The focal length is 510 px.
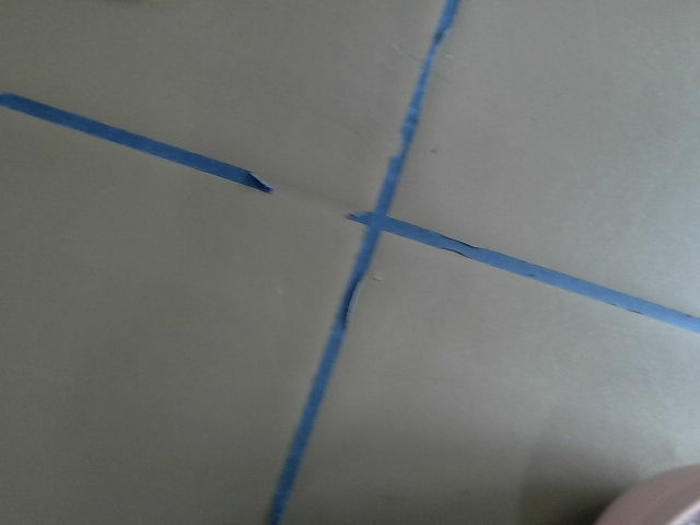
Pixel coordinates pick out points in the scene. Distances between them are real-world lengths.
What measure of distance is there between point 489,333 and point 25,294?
11.88 inches

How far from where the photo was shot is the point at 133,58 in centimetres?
33.3

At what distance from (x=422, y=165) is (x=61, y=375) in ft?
0.887

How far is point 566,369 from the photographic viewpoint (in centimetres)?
34.2

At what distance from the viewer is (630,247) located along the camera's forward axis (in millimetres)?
350

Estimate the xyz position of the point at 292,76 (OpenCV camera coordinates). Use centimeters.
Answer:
(-3.9, -12.4, 34.0)

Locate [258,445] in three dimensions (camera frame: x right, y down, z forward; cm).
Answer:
(-6.0, 11.9, 32.6)

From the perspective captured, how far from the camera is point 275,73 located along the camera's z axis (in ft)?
1.112

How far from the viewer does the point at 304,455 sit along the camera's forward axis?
0.327m

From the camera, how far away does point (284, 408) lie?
328 mm

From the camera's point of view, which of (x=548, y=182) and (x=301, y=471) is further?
(x=548, y=182)

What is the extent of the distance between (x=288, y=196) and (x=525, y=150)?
16.6 cm

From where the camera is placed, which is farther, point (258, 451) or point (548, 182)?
point (548, 182)

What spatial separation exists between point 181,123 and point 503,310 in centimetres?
24.8

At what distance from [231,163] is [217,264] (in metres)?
0.067

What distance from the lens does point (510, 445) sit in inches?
13.27

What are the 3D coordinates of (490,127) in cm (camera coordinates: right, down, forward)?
(9.6, -9.2, 34.7)

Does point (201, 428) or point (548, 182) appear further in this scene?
point (548, 182)

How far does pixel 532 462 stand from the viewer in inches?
13.28

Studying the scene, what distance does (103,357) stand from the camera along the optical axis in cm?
32.2

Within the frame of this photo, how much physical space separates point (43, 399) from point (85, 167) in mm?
150
